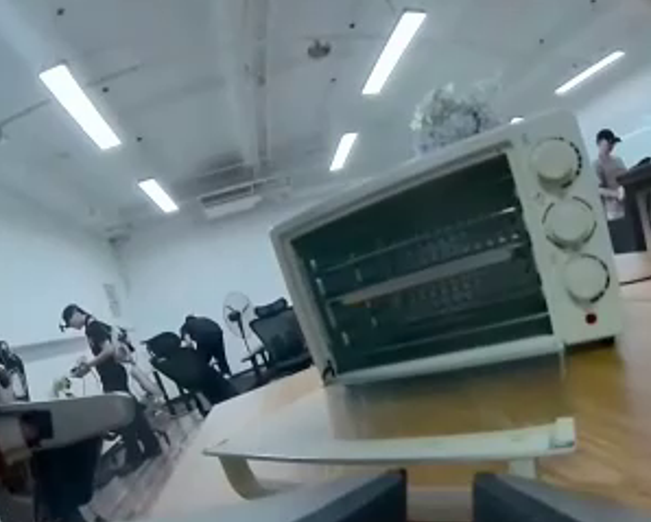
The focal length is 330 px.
I need to know: is pixel (x=359, y=285) over 20 centimeters from the camera? Reply YES or NO.
=> YES.
Is there an oven in view? Reply YES or NO.
=> YES.
Point to the door handle, then give the depth in cm.
=> (x=392, y=451), 18.1 centimeters
